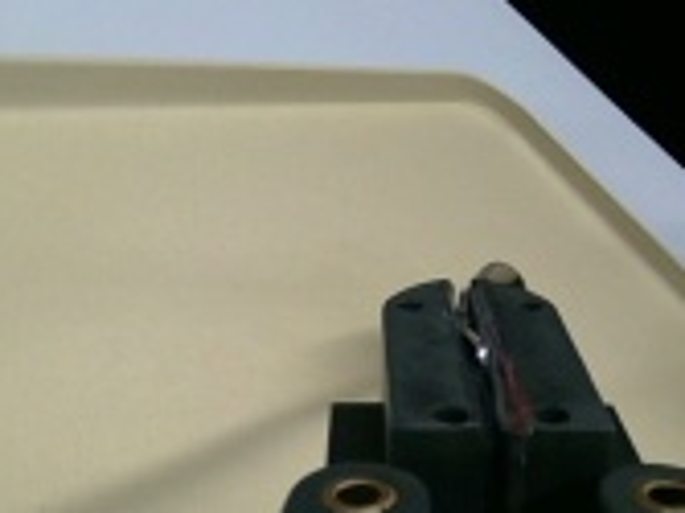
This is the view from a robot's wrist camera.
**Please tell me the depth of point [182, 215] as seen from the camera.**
The camera is 0.248 m from point [182, 215].

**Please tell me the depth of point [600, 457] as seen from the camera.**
The camera is 0.077 m from point [600, 457].

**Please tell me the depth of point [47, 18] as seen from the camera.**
The camera is 0.289 m from point [47, 18].

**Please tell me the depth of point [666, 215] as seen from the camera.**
The camera is 0.490 m from point [666, 215].

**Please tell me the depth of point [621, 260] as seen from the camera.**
The camera is 0.397 m from point [621, 260].

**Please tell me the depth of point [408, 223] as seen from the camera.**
The camera is 0.315 m from point [408, 223].

